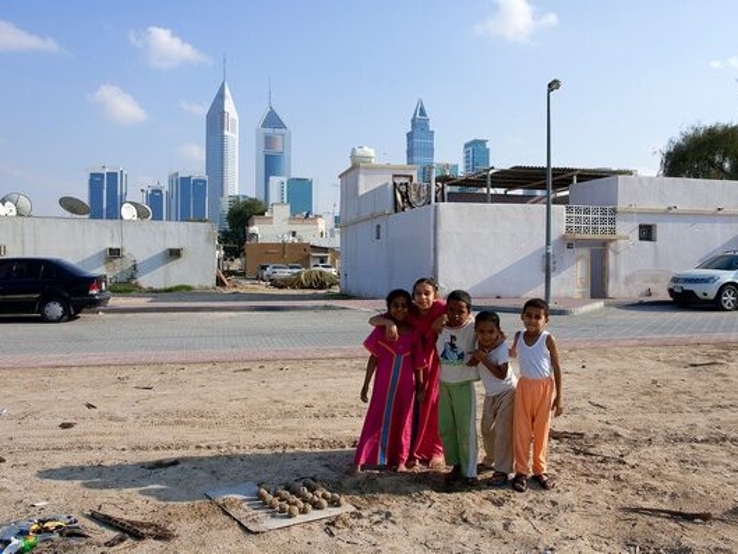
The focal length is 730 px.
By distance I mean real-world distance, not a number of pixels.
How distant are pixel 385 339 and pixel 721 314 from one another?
15.6 metres

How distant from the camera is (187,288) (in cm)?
3159

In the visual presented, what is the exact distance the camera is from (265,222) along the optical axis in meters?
79.1

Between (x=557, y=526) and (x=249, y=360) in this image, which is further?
(x=249, y=360)

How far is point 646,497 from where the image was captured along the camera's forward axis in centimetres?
444

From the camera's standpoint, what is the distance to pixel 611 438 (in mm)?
5843

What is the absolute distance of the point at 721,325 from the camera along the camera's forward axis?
14955 mm

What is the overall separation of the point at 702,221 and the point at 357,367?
19.7 metres

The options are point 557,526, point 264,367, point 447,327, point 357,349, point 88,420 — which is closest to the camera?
point 557,526

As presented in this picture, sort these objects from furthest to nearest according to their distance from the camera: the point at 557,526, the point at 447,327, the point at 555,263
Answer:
the point at 555,263
the point at 447,327
the point at 557,526

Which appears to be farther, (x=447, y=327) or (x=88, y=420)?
(x=88, y=420)

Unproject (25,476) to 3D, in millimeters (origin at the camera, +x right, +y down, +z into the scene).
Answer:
(-2229, 1297, 4841)

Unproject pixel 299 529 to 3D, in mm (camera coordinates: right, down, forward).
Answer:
(-373, 1353, 3946)

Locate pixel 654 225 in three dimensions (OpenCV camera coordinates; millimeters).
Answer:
(9716, -1753, 24677)

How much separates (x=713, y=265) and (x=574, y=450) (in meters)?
16.1

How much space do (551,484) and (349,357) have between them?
19.0ft

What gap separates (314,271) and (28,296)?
78.4 feet

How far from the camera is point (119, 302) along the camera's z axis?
2239 centimetres

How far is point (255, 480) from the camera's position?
475cm

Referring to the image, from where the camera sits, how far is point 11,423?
6.33 m

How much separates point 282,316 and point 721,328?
10029 mm

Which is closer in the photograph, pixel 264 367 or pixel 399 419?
pixel 399 419

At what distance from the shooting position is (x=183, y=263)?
31.8 meters
